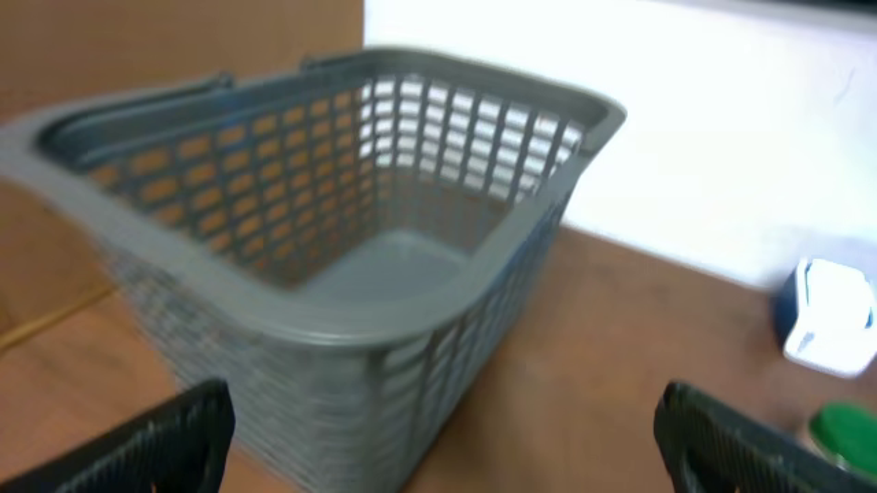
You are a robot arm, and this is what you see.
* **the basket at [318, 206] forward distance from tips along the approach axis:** 41 cm
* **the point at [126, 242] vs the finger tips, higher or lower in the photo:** higher
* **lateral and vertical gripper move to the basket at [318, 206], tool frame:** left: 14 cm and down: 11 cm
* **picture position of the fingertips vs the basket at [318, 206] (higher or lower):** lower
